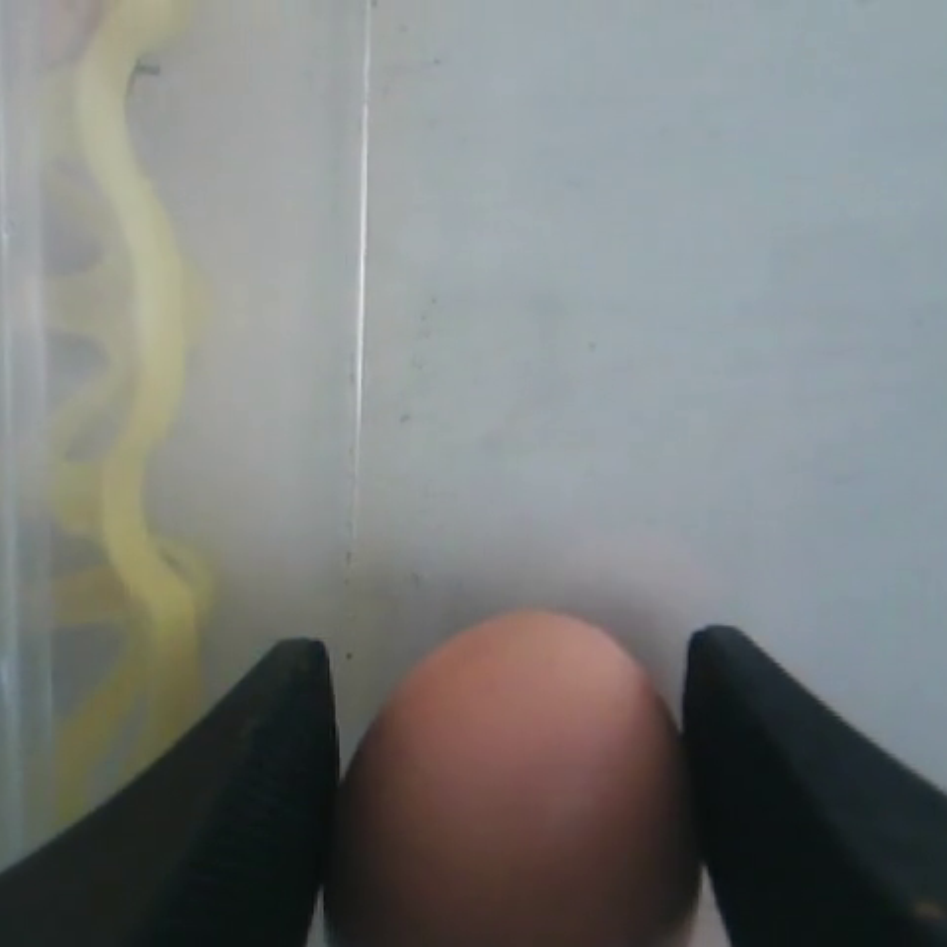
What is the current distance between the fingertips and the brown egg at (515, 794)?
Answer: 2.3 cm
